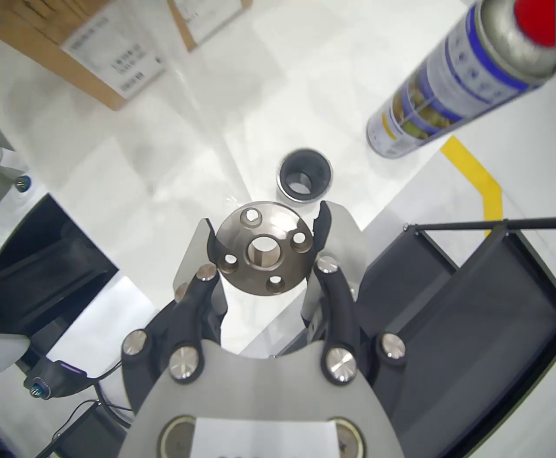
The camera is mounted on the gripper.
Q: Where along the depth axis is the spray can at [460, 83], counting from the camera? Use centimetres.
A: 11.7 cm.
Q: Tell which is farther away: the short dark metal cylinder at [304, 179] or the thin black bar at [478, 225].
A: The thin black bar.
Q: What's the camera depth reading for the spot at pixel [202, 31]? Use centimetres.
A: 24.3 cm.
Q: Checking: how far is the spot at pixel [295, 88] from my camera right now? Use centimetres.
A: 25.5 cm.
